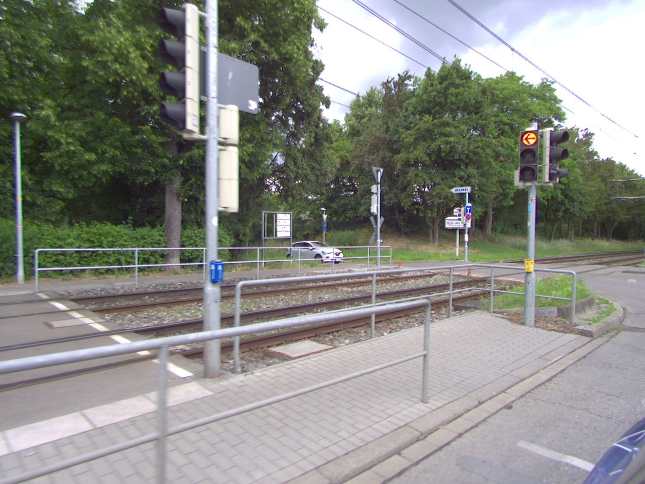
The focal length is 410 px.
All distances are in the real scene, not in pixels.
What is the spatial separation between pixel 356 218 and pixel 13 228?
35.6 metres

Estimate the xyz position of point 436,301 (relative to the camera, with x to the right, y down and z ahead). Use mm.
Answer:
(2501, 1259, 9375)

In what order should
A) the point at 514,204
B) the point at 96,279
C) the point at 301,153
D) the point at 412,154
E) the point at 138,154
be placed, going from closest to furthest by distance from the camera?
the point at 96,279 < the point at 138,154 < the point at 301,153 < the point at 412,154 < the point at 514,204

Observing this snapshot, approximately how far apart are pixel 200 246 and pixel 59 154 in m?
5.10

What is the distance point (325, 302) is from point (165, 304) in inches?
132

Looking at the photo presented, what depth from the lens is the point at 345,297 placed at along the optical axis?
9347 millimetres

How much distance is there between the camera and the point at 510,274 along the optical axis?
52.1 feet

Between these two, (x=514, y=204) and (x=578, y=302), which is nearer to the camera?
(x=578, y=302)

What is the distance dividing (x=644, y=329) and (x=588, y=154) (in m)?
44.8

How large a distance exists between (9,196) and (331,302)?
9.12 metres

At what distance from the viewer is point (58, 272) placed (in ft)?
37.1

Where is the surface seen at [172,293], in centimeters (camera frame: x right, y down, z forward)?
(-374, 124, 1007)

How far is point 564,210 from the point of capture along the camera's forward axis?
4602 cm

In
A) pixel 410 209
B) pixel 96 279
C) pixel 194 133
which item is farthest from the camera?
pixel 410 209

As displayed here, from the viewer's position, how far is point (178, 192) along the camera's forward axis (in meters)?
13.5

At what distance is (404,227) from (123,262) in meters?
27.8

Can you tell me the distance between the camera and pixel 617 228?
8354cm

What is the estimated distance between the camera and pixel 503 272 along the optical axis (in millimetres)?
16608

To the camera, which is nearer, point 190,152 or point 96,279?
point 96,279

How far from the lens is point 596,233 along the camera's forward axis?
66131mm

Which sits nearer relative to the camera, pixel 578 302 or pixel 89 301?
pixel 578 302

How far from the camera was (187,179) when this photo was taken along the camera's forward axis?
46.1 feet

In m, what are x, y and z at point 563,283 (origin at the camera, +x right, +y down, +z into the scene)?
(5.15, 0.86, 9.27)
